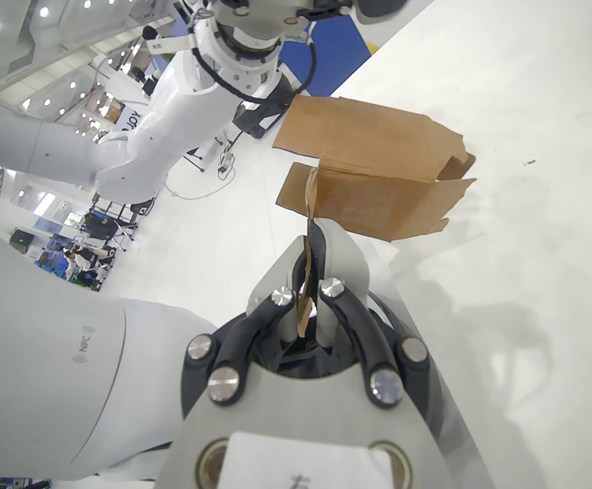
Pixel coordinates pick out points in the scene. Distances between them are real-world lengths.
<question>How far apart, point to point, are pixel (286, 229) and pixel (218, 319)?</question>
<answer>80 cm</answer>
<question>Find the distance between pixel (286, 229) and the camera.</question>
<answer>146 cm</answer>
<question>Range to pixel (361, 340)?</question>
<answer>7 cm</answer>
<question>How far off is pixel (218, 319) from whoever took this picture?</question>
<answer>153 cm</answer>
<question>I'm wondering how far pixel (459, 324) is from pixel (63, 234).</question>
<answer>631 cm</answer>
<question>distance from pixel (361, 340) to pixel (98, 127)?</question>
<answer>668 cm</answer>
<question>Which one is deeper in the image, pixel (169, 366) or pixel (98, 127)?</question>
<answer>Pixel (98, 127)</answer>
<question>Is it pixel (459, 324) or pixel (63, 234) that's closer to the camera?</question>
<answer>Pixel (459, 324)</answer>
